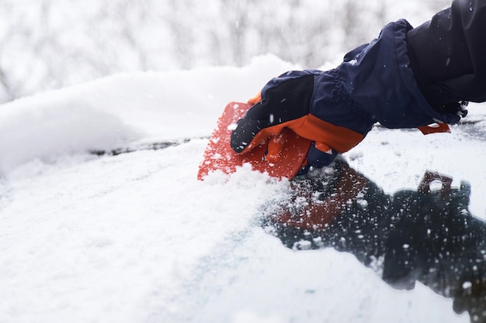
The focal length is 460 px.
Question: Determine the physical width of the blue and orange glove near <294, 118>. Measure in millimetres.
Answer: That'd be about 117 mm.

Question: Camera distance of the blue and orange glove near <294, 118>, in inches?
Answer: Maybe 18.4 in.

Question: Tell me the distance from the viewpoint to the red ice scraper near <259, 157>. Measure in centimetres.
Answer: Its depth is about 50.8 cm.

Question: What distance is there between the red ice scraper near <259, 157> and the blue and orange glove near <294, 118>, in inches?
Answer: That's roughly 2.6 in.

